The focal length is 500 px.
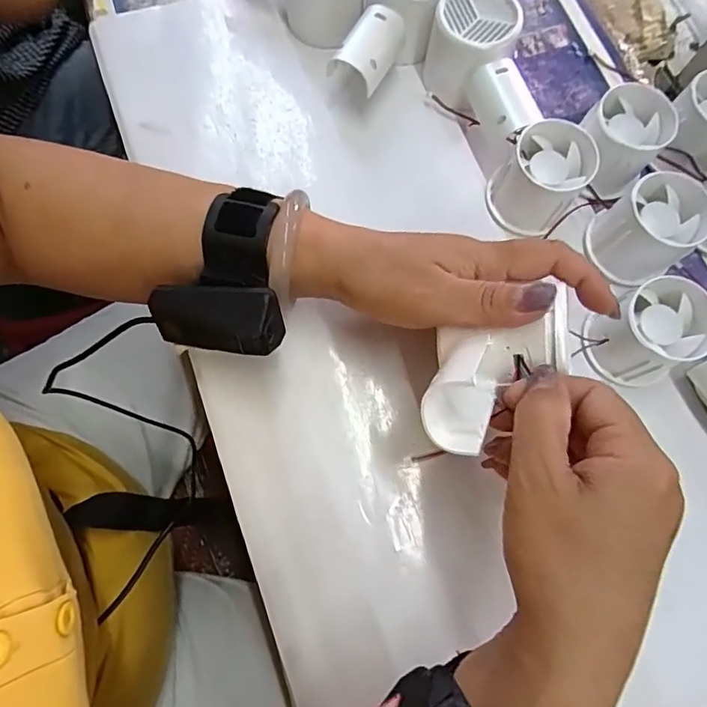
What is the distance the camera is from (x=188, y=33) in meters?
0.381

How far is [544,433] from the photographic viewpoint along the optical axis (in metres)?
0.195

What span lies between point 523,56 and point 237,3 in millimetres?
229

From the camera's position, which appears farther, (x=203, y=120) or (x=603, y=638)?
(x=203, y=120)

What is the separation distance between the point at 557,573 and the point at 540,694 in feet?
0.134

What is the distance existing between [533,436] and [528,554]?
4.4 cm

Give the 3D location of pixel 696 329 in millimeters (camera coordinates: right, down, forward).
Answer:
(197, -14, 286)

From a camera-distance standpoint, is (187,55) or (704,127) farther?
(187,55)

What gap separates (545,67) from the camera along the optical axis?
38.0 cm

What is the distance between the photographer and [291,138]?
0.359 m

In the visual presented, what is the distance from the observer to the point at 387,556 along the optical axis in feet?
0.943

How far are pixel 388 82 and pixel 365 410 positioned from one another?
0.245 meters

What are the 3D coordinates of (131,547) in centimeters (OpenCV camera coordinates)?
(-15.7, 13.7, 35.2)

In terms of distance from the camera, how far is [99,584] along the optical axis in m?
0.328

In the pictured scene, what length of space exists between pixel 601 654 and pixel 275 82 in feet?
1.279

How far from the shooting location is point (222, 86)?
367 millimetres

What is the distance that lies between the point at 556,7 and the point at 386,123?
0.595 ft

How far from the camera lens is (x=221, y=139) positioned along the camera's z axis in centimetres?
35.7

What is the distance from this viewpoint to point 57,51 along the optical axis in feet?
1.842

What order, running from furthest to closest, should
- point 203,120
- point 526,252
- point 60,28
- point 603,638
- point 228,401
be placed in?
point 60,28, point 203,120, point 228,401, point 526,252, point 603,638

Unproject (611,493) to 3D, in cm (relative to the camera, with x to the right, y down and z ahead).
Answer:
(9.3, 5.0, 18.0)

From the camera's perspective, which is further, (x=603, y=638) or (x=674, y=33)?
(x=674, y=33)

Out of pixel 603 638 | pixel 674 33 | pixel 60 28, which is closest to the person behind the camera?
pixel 603 638
